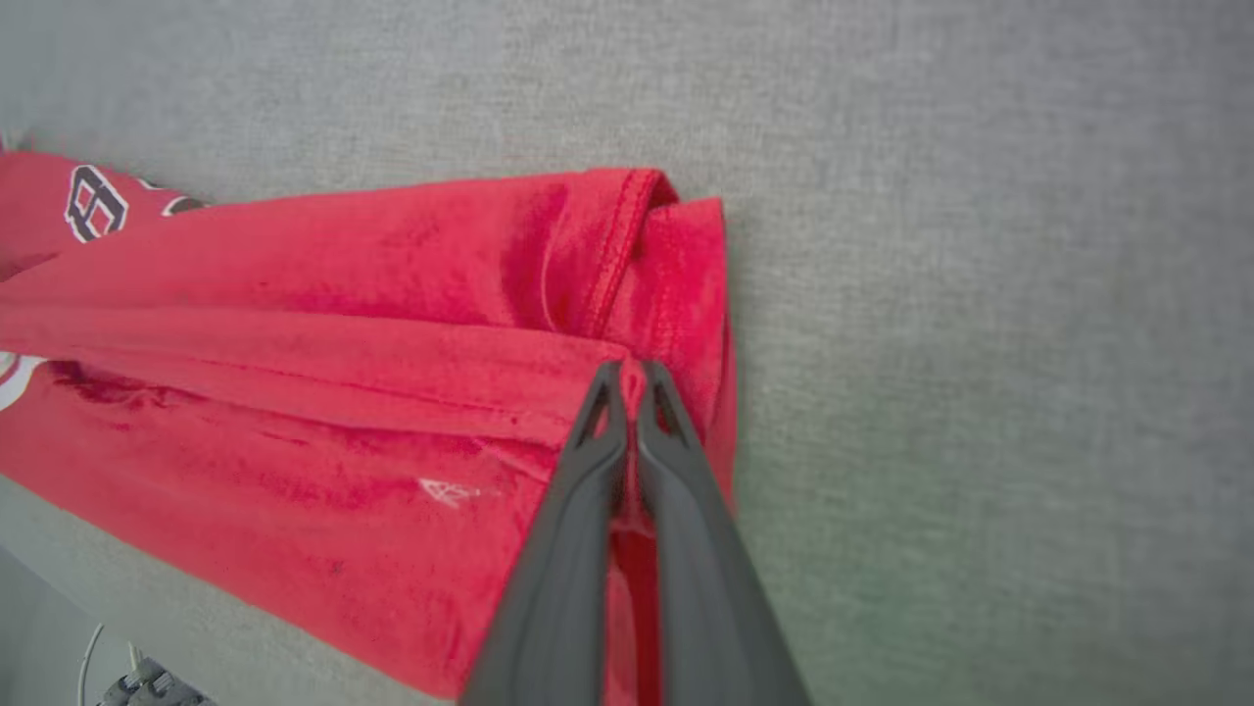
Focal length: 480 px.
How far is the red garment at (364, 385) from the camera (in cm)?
14.5
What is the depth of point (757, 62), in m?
0.131
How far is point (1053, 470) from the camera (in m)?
0.101
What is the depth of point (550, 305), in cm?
12.5
